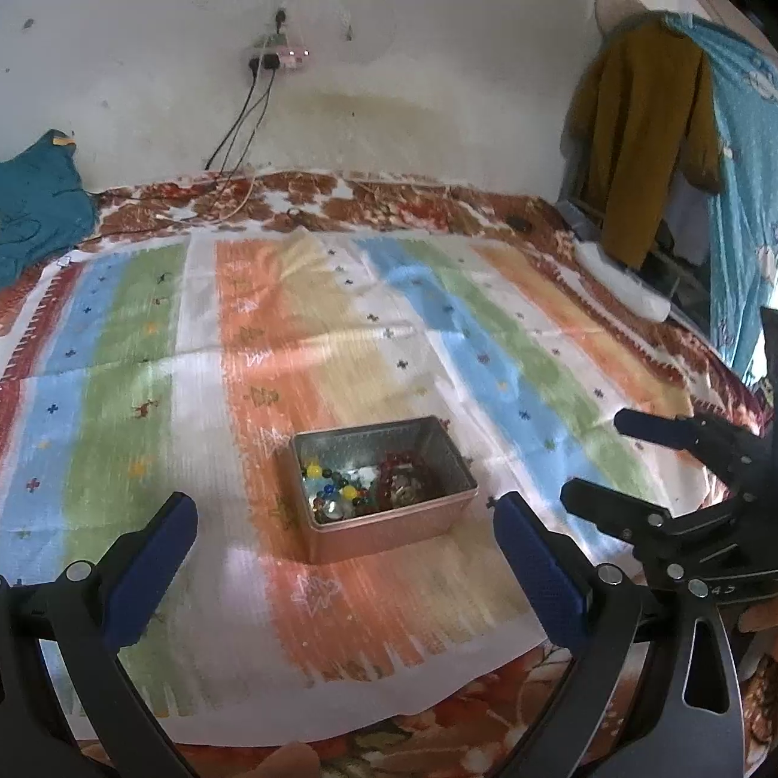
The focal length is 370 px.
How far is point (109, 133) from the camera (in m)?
0.707
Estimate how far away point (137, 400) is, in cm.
37.5
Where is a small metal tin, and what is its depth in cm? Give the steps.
Pixel: (346, 447)
Edge pixels: (368, 425), (395, 546)
Apparent span = √((395 − 368)² + (546 − 425)²) = 124 px
Real span ≈ 11.0 cm
Distance = focal length × real span ÷ apparent span = 370 × 11.0 ÷ 124 = 32.8 cm
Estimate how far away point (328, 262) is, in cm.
67.8
